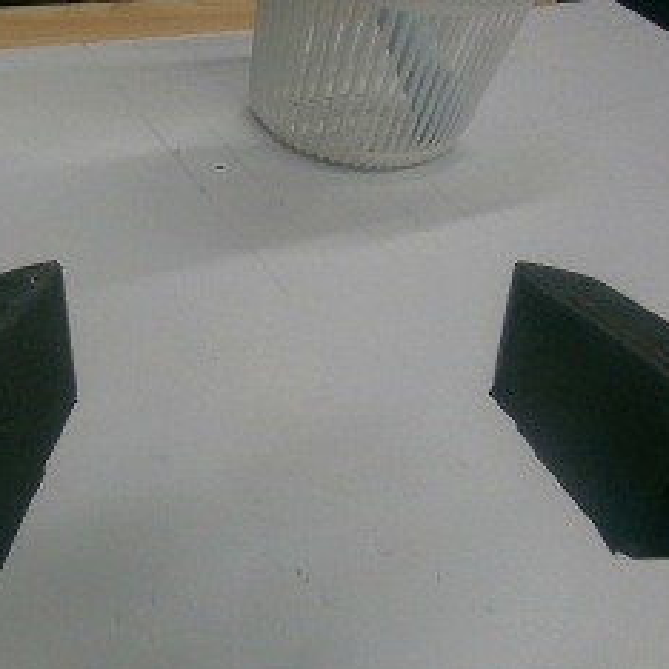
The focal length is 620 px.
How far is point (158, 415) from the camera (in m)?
0.20
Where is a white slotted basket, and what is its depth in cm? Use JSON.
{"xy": [370, 67], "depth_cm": 27.7}
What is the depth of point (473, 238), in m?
0.30
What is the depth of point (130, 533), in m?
0.17
